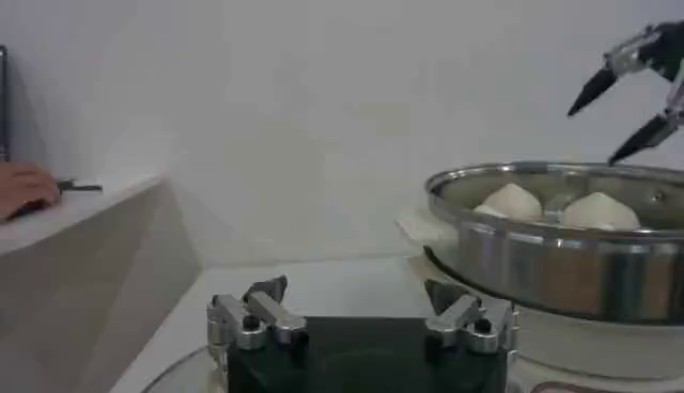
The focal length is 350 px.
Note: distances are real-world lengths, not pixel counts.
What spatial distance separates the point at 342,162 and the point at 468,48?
0.310m

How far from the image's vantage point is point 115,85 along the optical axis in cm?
65.8

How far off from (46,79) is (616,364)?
92.5cm

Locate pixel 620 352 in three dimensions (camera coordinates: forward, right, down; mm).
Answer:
(269, 215, 120)

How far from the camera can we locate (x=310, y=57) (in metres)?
0.643

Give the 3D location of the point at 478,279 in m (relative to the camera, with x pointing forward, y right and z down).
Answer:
(0.309, 0.122, 0.072)

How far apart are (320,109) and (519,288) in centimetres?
49.0

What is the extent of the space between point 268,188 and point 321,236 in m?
0.147

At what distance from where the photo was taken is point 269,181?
0.708m

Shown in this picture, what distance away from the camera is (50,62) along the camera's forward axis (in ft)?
2.126

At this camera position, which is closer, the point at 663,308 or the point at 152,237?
the point at 663,308

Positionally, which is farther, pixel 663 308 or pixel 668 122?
pixel 668 122

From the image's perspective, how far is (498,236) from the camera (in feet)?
0.929

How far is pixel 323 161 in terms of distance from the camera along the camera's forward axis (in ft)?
2.284

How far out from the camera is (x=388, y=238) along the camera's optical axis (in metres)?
0.738

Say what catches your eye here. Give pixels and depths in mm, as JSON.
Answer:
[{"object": "steamer", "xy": [556, 257], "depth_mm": 258}]

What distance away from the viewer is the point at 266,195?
0.716 m

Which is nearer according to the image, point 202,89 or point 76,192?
point 76,192
